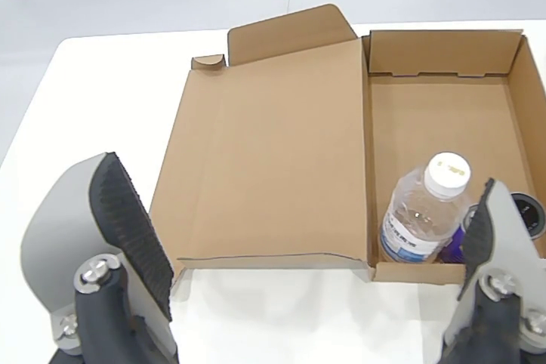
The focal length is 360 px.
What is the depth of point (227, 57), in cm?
54.2
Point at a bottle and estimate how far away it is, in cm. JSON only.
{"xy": [429, 202], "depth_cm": 28.5}
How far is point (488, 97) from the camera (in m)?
0.51
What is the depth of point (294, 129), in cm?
45.3
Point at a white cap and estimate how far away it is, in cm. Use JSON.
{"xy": [449, 172], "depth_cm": 26.2}
